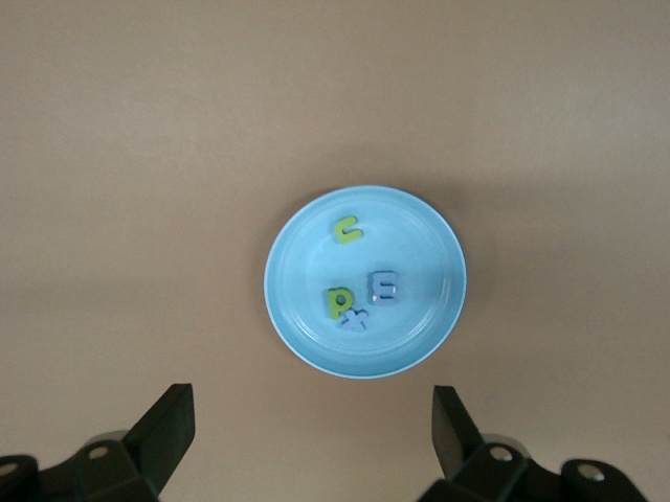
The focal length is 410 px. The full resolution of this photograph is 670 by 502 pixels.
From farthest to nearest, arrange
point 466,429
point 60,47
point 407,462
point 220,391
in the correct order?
1. point 407,462
2. point 220,391
3. point 60,47
4. point 466,429

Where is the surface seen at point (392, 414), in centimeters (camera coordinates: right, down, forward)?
(6.1, 18.2, 46.3)

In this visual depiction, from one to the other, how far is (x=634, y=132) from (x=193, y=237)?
45.5cm

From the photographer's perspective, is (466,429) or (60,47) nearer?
(466,429)

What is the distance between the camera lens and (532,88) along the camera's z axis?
38.9cm

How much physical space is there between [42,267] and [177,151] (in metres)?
0.186

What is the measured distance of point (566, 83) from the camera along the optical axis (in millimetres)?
389

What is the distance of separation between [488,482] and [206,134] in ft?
1.227

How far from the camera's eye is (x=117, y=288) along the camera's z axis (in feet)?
1.368

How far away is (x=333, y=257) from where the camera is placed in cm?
41.4

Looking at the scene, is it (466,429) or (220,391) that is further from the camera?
(220,391)

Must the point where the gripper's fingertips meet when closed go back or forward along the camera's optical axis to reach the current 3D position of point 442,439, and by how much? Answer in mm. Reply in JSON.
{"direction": "back", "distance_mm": 28}

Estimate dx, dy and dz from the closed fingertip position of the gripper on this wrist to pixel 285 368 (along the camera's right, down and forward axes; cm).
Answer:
(-4.8, 6.2, 28.1)

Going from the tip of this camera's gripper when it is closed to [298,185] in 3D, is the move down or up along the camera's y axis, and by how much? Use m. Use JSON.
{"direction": "up", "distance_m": 0.131}

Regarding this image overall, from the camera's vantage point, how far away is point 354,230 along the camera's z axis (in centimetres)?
40.4

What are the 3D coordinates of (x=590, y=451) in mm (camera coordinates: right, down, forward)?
(304, 236, 484)

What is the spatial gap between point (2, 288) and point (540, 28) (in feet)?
1.933

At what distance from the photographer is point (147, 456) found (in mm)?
116

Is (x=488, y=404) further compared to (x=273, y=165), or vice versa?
(x=488, y=404)

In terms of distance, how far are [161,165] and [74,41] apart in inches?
5.08

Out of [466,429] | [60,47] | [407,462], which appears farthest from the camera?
[407,462]

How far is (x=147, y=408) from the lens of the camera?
0.450 meters

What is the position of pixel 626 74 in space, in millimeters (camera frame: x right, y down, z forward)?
(279, -175, 389)

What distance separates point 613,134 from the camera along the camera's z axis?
40.2cm

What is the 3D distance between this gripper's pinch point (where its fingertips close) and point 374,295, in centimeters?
25.8

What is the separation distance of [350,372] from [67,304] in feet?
0.993

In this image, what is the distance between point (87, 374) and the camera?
0.438m
